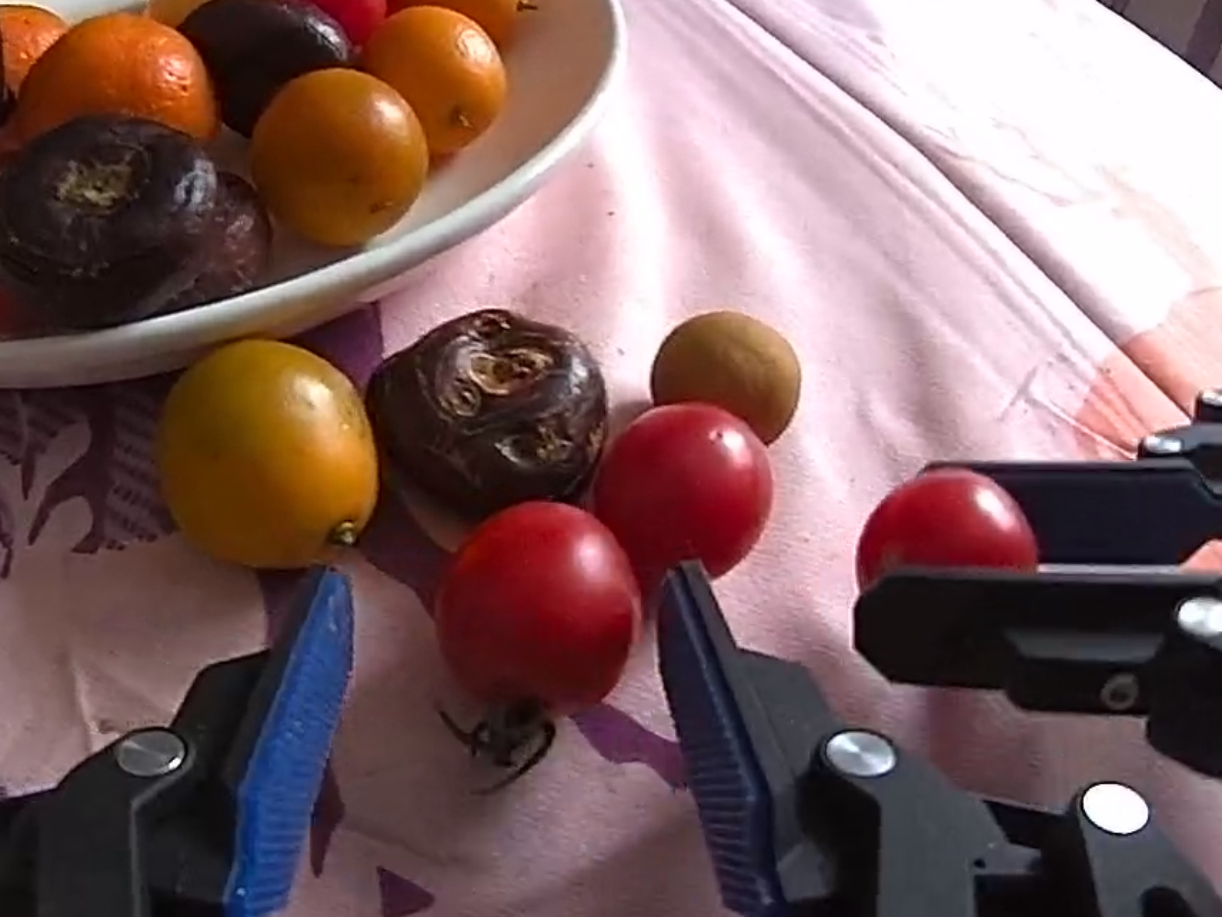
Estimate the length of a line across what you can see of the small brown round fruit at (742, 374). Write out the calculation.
True size ≈ 2.9 cm
Edge pixels: (660, 344), (800, 395)
Size in the image = √((800 - 660)² + (395 - 344)²) = 149 px
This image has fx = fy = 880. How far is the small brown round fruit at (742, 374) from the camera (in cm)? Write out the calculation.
Depth = focal length × true size / size in the image = 880 × 2.9 / 149 = 17.1 cm
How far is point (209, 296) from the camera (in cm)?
15.3
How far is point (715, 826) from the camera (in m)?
0.083
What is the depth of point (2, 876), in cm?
6.2
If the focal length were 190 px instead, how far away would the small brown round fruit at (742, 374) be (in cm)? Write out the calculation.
Depth = focal length × true size / size in the image = 190 × 2.9 / 149 = 3.7 cm
